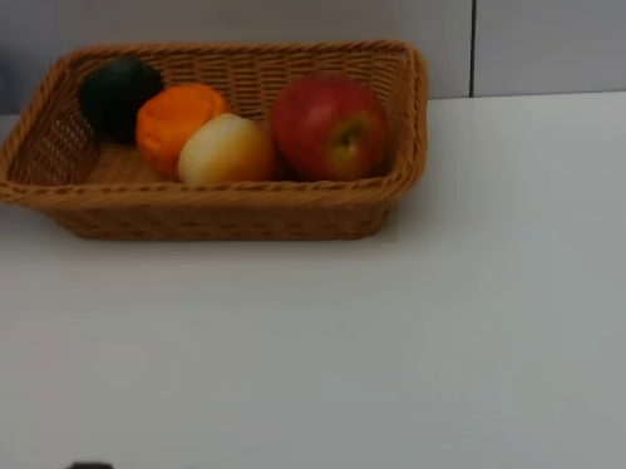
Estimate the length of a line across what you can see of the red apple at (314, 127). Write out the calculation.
True span ≈ 8.3 cm
Edges: (272, 127), (388, 127)
Span in the image = 388 - 272 = 116 px
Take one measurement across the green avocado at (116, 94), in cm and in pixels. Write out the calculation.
True span ≈ 6.9 cm
Edges: (95, 133), (137, 59)
Span in the image = sqrt((137 - 95)^2 + (133 - 59)^2) = 85 px
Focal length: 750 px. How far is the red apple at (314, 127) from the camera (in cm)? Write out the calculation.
Distance = focal length * true span / span in the image = 750 * 8.3 / 116 = 53.7 cm
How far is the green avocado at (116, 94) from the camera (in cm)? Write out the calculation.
Distance = focal length * true span / span in the image = 750 * 6.9 / 85 = 60.9 cm
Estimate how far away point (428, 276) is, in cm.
53.4
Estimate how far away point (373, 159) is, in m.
0.56
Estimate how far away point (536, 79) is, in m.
0.67
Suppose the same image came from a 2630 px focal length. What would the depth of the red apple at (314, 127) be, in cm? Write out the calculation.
Distance = focal length * true span / span in the image = 2630 * 8.3 / 116 = 188.2 cm
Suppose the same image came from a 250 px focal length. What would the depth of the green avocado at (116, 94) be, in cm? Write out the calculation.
Distance = focal length * true span / span in the image = 250 * 6.9 / 85 = 20.3 cm
